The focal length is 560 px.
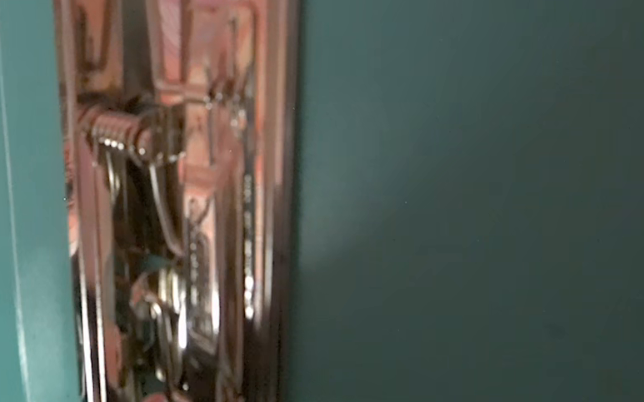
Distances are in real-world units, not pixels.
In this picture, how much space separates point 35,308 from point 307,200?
63 millimetres

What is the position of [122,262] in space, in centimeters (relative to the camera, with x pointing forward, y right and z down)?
(8.7, -3.2, 1.0)

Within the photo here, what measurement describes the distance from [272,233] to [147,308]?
0.082 feet

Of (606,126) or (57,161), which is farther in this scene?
(57,161)

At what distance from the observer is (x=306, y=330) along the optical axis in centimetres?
8.7

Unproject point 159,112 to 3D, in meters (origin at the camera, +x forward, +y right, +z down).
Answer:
(0.080, -0.023, -0.012)

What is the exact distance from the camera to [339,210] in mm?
80

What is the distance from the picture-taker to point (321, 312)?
85 millimetres

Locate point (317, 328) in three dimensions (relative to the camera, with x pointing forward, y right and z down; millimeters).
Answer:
(86, -2, 17)

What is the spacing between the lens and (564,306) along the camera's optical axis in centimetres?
7.6

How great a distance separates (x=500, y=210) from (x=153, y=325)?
51 millimetres

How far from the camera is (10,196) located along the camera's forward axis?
0.098 meters

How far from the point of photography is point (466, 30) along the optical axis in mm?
69

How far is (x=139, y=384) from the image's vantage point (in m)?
0.093

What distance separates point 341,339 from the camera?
0.281 feet

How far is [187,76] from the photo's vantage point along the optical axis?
0.078 meters

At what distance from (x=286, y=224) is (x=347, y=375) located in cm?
2.2

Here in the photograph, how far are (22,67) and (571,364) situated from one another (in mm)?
86

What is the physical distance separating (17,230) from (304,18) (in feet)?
0.223
